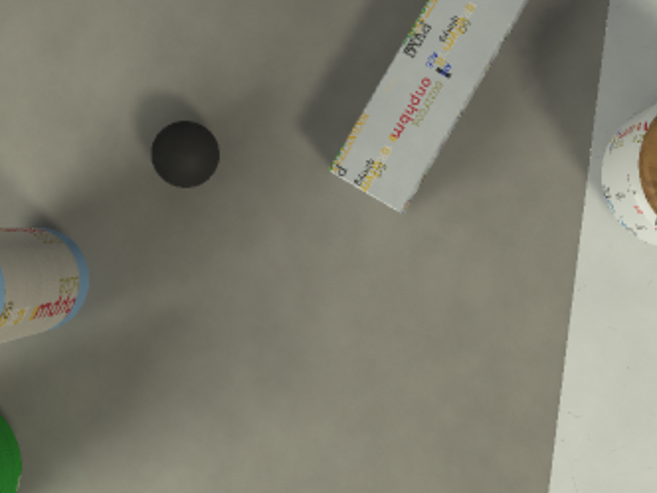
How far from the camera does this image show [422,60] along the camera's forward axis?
1.562ft

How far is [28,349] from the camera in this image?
1.808ft

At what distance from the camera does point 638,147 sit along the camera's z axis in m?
0.425

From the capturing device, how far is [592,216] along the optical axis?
19.91 inches

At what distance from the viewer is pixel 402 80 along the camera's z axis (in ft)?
1.567

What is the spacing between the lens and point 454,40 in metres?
0.474

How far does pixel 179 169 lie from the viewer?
49.9 centimetres

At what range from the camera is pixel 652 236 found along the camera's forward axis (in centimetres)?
45.6
